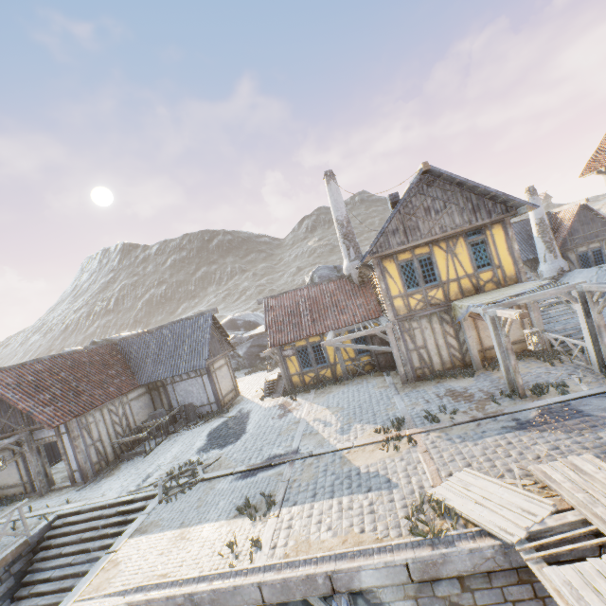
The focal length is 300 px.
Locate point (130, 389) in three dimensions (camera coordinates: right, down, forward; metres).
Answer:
(-9.64, 4.83, 16.91)

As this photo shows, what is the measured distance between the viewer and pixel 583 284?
371 inches

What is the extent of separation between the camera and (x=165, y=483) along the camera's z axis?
1097 cm

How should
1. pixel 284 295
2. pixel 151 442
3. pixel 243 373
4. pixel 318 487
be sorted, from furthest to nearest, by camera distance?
pixel 243 373, pixel 284 295, pixel 151 442, pixel 318 487

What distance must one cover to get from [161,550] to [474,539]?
291 inches

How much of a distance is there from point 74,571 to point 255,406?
9227 millimetres

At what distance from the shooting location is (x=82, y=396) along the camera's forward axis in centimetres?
1477

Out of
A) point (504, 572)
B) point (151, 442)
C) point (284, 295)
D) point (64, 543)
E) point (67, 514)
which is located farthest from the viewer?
point (284, 295)

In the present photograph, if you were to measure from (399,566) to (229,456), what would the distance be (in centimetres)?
795

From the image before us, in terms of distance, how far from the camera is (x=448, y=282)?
43.5 ft

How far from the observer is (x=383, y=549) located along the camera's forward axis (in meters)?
5.81

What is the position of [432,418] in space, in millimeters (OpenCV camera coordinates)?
(4159, 3732, 9750)

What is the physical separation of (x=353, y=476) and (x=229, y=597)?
12.6 ft

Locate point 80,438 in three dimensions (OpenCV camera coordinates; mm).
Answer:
(-9950, 6089, 13578)

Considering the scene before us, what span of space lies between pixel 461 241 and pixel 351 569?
12221mm

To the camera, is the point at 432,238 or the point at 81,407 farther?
the point at 81,407

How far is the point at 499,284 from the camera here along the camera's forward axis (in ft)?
42.5

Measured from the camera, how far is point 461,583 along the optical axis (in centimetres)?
549

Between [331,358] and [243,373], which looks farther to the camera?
[243,373]

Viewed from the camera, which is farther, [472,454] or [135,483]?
[135,483]

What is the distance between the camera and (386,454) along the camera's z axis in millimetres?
8930

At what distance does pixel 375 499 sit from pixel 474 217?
11380 millimetres

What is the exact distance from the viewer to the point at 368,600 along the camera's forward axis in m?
5.74
